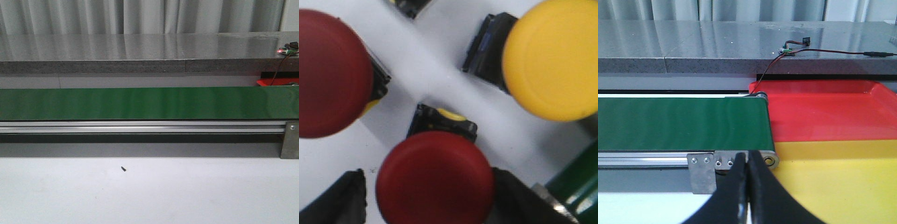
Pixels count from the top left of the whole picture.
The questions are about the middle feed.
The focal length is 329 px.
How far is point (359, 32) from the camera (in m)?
0.17
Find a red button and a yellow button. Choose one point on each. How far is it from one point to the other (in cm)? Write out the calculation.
Red button: at (434, 188), depth ≈ 10.5 cm
Yellow button: at (564, 56), depth ≈ 10.0 cm
Gap in the image plane ≈ 5.6 cm
Depth gap = 10.5 - 10.0 = 0.5 cm
Distance = √(gap in the image plane² + depth gap²) = √(5.6² + 0.5²) = 5.6 cm
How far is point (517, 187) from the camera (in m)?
0.10
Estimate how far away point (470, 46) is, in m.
0.17
